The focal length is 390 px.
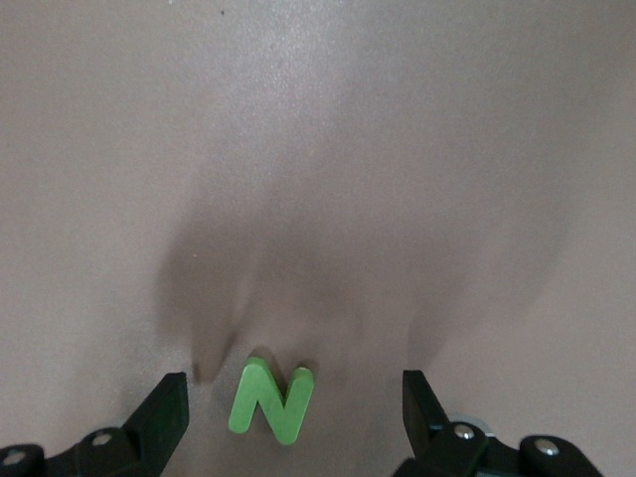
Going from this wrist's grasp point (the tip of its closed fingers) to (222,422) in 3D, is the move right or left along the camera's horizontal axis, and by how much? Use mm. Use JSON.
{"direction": "left", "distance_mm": 32}

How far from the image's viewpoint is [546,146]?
154 millimetres

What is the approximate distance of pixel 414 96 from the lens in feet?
0.486

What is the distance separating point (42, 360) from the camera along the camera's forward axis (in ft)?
0.514

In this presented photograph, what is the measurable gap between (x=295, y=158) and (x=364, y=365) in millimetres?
91

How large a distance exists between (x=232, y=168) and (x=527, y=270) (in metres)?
0.129

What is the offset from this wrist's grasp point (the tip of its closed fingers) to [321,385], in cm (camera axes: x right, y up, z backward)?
(1.1, -0.2, -0.1)

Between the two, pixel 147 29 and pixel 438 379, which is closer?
pixel 147 29

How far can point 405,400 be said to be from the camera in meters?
0.142

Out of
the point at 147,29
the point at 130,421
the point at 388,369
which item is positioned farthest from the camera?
the point at 388,369

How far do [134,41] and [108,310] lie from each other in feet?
0.342

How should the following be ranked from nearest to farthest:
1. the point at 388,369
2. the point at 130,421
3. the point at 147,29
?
the point at 130,421 → the point at 147,29 → the point at 388,369

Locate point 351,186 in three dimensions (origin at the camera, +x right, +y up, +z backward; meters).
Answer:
(0.012, 0.021, -0.152)

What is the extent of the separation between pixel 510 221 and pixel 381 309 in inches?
2.54

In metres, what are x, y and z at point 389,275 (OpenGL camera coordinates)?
(0.028, -0.015, -0.159)

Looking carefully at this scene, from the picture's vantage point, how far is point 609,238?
0.529ft

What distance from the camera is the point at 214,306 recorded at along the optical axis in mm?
157

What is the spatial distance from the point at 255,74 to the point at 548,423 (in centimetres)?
19.6

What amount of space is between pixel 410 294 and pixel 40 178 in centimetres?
15.3

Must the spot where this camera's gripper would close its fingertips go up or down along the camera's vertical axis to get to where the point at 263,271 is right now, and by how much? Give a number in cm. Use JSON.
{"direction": "up", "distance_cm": 4.7}

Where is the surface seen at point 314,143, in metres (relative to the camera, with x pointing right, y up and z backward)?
(-0.002, 0.037, -0.149)

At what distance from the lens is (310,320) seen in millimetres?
160

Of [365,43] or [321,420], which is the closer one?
[365,43]

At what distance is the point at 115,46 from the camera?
14.0 cm

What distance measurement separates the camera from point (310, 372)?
161mm

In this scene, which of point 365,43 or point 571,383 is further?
point 571,383

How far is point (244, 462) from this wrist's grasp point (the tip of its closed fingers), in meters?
0.045
